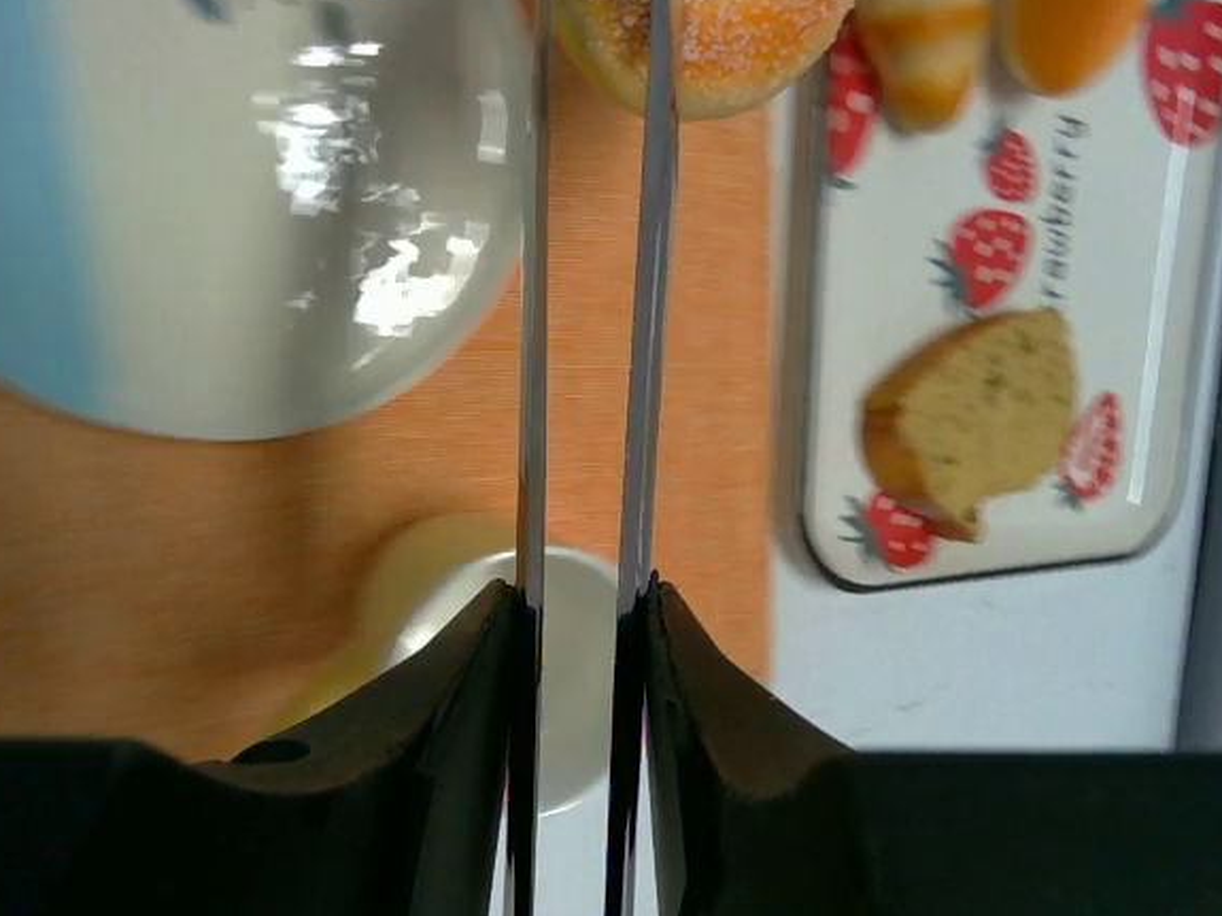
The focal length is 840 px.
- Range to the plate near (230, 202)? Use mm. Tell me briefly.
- The plate near (230, 202) is at a depth of 260 millimeters.
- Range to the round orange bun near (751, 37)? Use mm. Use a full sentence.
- The round orange bun near (751, 37) is at a depth of 199 millimeters.
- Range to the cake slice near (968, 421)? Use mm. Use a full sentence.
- The cake slice near (968, 421) is at a depth of 384 millimeters.
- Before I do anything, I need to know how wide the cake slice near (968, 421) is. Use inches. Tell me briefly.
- Width-wise, the cake slice near (968, 421) comes in at 4.7 inches.
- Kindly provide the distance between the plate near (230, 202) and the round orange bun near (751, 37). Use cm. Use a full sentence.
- The segment joining the plate near (230, 202) and the round orange bun near (751, 37) has a length of 16.7 centimeters.
